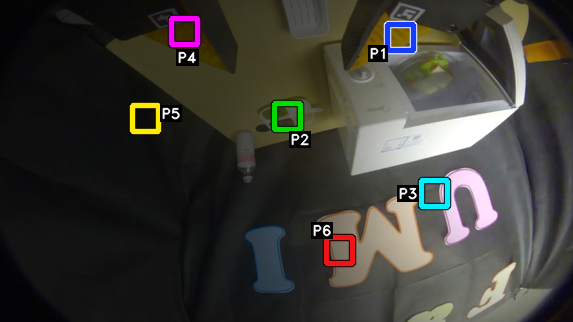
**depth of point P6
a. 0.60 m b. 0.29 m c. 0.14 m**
a

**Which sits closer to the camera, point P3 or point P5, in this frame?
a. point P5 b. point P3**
b

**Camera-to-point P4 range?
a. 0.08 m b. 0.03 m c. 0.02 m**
a

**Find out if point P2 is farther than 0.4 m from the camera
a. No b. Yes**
b

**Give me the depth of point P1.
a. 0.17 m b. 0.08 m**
b

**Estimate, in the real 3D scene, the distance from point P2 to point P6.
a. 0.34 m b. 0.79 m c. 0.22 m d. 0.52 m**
d

